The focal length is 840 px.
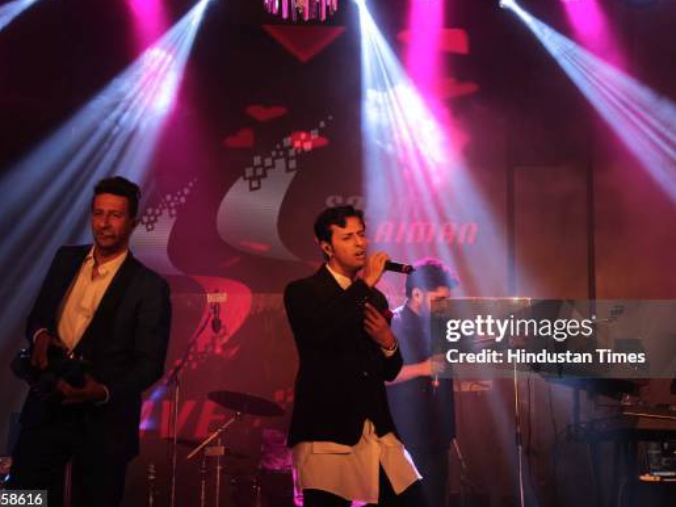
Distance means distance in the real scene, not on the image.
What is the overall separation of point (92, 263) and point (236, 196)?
4412 mm

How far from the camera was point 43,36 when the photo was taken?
7694mm

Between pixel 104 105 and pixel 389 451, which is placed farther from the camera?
pixel 104 105

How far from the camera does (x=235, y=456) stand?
658cm

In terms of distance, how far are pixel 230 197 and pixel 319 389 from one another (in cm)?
470

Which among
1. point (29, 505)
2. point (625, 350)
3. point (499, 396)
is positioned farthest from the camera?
point (499, 396)

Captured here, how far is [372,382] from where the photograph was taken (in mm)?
3180

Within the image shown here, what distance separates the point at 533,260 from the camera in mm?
7632

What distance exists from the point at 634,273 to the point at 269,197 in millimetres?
3382

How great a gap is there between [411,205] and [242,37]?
2222 millimetres

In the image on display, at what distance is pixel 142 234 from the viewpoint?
7551 mm

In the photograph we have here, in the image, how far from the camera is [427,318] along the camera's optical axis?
5556 mm

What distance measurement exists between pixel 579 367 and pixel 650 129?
371 cm

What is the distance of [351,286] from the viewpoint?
316 cm

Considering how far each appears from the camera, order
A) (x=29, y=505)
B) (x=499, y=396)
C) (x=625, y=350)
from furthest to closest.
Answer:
(x=499, y=396), (x=625, y=350), (x=29, y=505)

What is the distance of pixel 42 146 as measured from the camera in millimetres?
7695

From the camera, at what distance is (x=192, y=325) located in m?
7.48

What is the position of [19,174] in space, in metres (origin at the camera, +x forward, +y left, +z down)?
(7.67, 2.87, -0.72)

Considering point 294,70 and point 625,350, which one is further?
point 294,70

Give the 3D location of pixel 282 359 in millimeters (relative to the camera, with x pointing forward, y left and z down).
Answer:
(7471, 486, 933)

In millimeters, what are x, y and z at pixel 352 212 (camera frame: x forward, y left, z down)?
(3364, -58, -165)

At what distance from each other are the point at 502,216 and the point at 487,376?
295cm

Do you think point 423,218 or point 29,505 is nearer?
point 29,505
